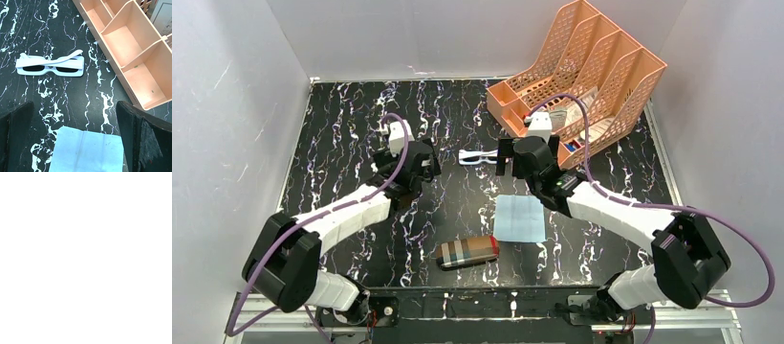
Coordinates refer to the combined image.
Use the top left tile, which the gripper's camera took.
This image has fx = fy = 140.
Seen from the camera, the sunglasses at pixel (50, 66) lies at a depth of 284 mm.
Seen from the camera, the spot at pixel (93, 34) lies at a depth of 303 mm.
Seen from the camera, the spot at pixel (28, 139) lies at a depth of 278 mm.
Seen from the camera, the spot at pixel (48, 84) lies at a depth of 299 mm.
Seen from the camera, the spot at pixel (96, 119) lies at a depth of 275 mm.
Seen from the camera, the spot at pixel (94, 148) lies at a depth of 263 mm.
